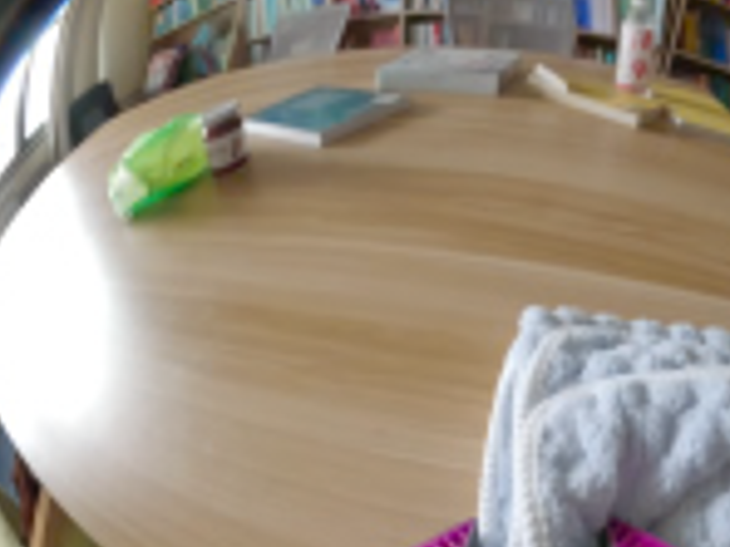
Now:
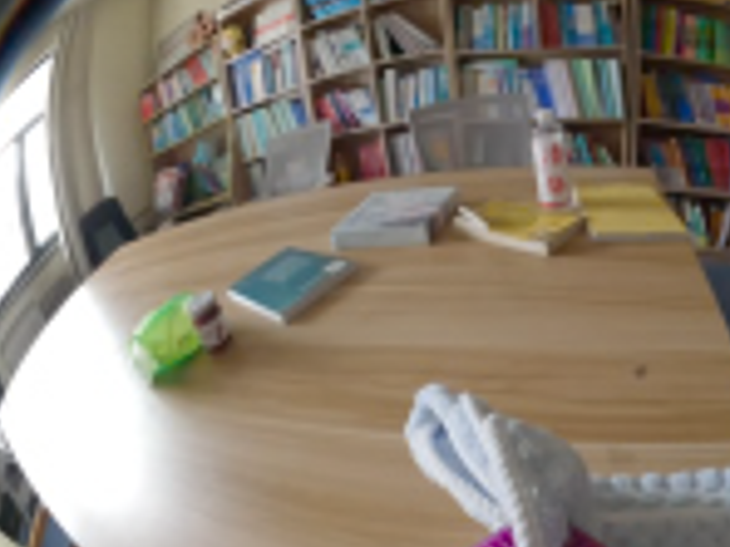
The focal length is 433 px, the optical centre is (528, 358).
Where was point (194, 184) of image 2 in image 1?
[189, 65]
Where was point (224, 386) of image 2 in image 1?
[235, 208]
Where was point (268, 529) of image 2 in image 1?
[311, 383]
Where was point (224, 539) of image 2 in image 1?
[227, 403]
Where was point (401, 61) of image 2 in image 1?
out of view
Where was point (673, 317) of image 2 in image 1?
out of view
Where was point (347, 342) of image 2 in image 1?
[415, 165]
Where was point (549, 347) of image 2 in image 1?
[670, 205]
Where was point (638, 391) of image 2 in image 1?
out of view
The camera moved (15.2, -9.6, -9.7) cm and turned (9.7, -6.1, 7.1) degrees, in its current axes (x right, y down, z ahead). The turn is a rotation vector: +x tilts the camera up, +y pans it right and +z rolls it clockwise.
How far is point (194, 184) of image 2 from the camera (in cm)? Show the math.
Same point in image 1: (189, 65)
Lens distortion: too large to triangulate
Depth by eye ≈ 207.0 cm
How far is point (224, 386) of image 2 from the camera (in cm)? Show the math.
Same point in image 1: (235, 208)
Lens distortion: too large to triangulate
Depth by eye ≈ 49.9 cm
